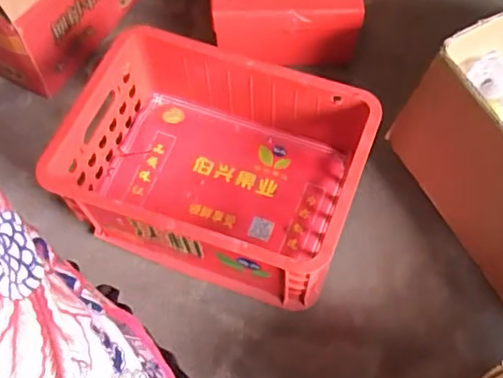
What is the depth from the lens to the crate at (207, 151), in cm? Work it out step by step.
Opposite edges: (67, 113), (350, 210)
True span across the line of sight ≈ 40.3 cm
Span in the image = √((350 - 67)² + (210 - 113)²) = 299 px
Focal length ≈ 550 px
Depth = focal length × true span / span in the image = 550 × 40.3 / 299 = 74.1 cm
